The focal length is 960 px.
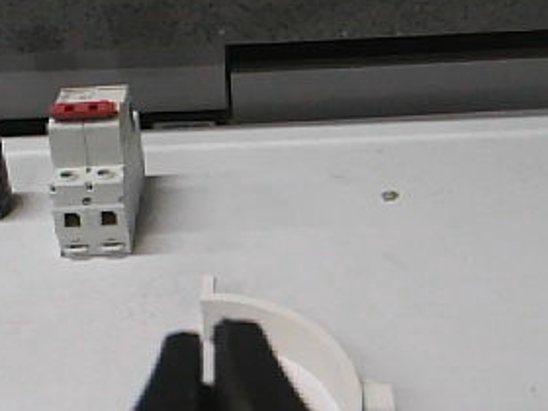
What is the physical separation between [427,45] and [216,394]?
49.2 centimetres

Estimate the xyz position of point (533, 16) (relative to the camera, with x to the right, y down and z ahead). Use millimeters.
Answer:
(141, -103, 532)

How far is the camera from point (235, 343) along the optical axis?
11.0 cm

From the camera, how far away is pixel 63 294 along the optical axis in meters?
0.441

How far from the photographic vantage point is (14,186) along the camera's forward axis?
52.7 cm

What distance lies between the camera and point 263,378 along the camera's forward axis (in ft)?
0.329

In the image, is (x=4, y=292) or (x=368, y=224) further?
(x=368, y=224)

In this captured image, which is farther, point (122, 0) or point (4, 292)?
point (122, 0)

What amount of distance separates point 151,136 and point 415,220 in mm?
176

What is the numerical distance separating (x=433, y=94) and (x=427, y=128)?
2.2cm

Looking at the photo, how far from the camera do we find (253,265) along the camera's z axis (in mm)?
455

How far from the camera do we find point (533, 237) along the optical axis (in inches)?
18.38

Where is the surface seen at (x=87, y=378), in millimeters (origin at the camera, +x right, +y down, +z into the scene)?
(-76, 70, 392)

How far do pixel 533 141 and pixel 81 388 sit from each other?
294 mm

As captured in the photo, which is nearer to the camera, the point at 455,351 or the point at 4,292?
the point at 455,351

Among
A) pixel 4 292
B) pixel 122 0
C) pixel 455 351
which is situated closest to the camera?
pixel 455 351

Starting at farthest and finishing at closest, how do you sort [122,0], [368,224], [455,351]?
[122,0], [368,224], [455,351]

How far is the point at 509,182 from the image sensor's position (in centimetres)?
51.0

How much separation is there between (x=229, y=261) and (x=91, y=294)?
2.64 inches

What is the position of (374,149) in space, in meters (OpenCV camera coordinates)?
(0.057, -0.032, 0.547)

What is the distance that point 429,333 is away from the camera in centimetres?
40.9

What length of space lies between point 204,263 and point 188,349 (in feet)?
1.148

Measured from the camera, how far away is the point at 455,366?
391 mm
